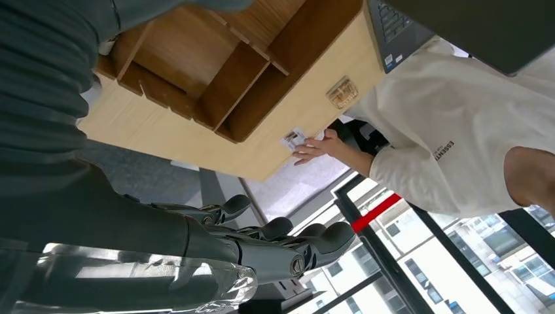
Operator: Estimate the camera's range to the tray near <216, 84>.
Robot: 31.2 cm
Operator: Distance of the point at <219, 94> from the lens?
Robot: 30.7 cm
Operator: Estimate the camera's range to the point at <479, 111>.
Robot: 74.7 cm
